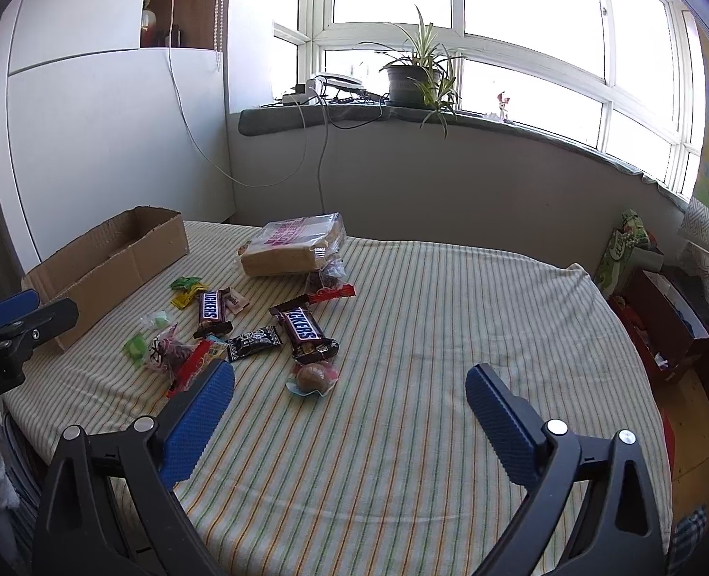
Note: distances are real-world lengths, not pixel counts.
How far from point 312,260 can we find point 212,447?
0.641 ft

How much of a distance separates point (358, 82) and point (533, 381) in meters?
1.33

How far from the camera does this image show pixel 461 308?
29.7cm

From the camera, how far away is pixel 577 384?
8.02 inches

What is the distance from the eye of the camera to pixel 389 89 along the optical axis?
613 millimetres

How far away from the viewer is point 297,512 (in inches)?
5.29

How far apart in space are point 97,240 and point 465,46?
5.094 feet

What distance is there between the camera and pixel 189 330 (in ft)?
0.85

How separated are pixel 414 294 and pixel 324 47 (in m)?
1.42

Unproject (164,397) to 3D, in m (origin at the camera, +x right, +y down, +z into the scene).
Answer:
(-0.156, 0.091, 0.191)

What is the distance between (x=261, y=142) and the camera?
69.8 cm

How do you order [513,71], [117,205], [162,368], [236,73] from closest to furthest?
[162,368] < [117,205] < [236,73] < [513,71]

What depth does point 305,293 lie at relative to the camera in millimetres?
304

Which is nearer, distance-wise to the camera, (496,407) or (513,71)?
(496,407)

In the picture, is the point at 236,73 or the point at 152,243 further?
the point at 236,73

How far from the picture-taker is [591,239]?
0.64 m

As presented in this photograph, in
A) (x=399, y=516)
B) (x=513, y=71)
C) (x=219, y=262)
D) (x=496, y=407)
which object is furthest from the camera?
(x=513, y=71)

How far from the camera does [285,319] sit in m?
0.26

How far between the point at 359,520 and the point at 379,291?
233mm

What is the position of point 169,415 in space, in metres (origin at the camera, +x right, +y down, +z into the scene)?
(-0.052, 0.037, 0.065)

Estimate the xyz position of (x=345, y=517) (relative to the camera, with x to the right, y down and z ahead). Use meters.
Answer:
(-0.005, 0.136, 0.134)

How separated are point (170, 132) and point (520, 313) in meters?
0.74

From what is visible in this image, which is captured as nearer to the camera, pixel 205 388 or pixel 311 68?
pixel 205 388
